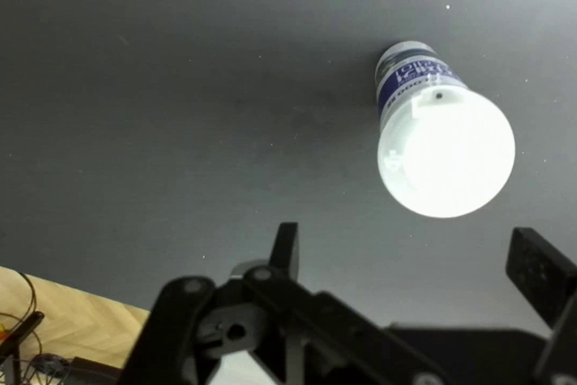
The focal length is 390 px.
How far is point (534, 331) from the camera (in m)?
0.525
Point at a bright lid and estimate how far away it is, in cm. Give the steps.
Position in the image: (446, 152)
Endpoints: (397, 200), (494, 104)
Span in pixels = sqrt((494 - 397)^2 + (200 - 104)^2) = 136 px
Actual span: about 6.0 cm
Depth = focal length * actual span / span in pixels = 390 * 6.0 / 136 = 17.2 cm
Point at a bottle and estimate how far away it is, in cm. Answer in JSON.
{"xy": [415, 75], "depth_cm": 23.9}
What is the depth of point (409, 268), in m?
0.488
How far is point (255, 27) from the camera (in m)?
0.364
